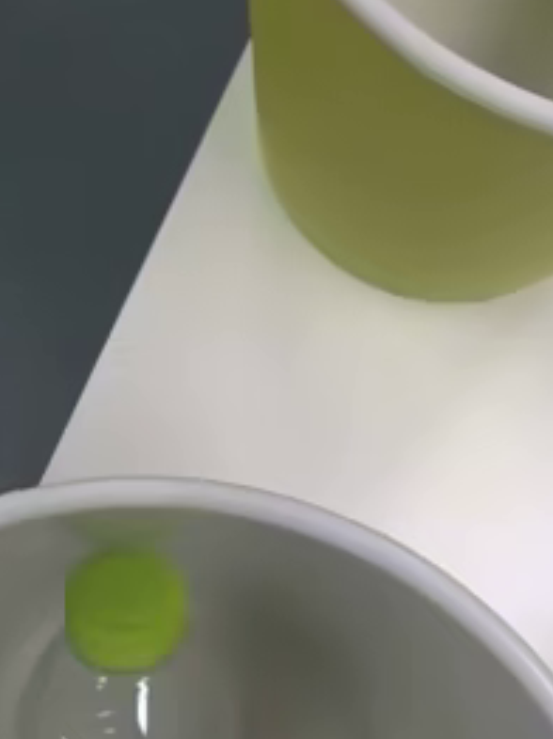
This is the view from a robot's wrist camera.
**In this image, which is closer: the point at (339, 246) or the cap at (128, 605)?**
Of the point at (339, 246) and the cap at (128, 605), the lower depth value goes to the cap at (128, 605).

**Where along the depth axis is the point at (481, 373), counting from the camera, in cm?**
The z-distance from the camera to the point at (481, 373) is 46 cm.

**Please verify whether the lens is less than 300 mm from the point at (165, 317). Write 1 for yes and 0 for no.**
0

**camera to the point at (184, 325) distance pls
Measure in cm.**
The distance between the lens and the point at (184, 325) is 46 cm.

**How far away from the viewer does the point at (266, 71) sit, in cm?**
From the viewpoint of this photo, the point at (266, 71) is 36 cm away.

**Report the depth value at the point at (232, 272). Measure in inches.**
The point at (232, 272) lies at roughly 18 in from the camera.

